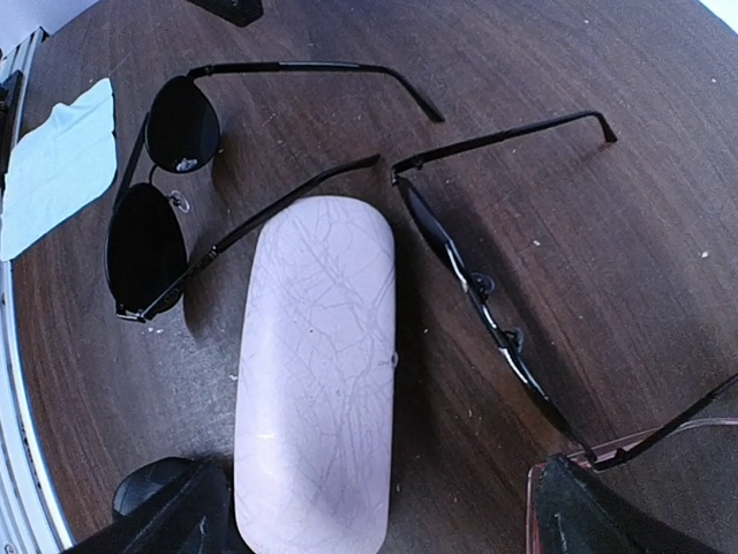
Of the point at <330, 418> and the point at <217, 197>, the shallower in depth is the point at <330, 418>.
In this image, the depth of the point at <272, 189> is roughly 20 cm.
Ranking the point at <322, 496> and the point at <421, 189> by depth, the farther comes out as the point at <421, 189>.
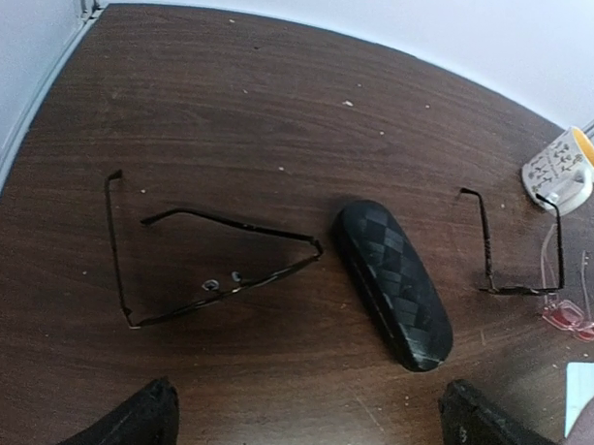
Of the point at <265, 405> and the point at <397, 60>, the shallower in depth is the point at <265, 405>.
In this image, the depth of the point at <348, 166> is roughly 34 cm.
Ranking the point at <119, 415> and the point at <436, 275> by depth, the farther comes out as the point at <436, 275>.
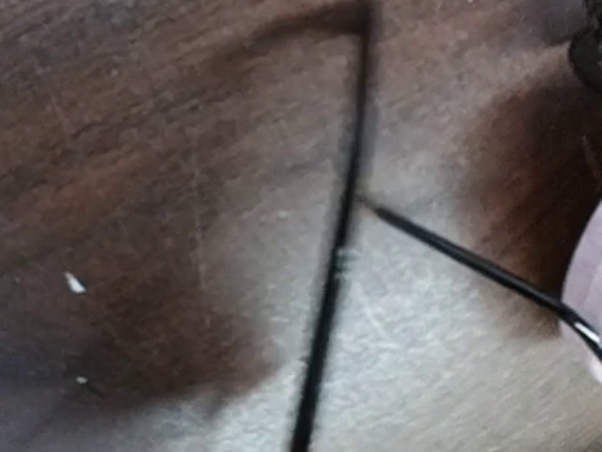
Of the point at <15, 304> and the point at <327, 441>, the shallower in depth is the point at <15, 304>.
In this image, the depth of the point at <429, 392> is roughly 13 cm.
